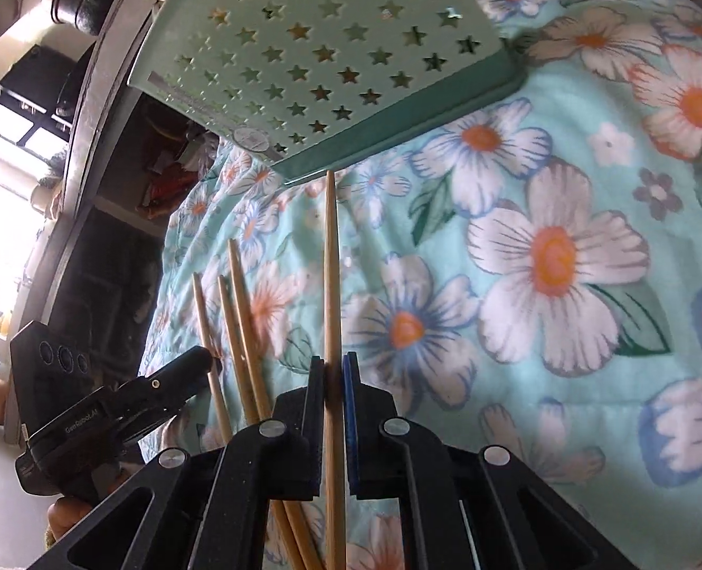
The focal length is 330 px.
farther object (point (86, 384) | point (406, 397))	point (86, 384)
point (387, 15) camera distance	9.8 cm
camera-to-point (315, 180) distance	19.6 cm
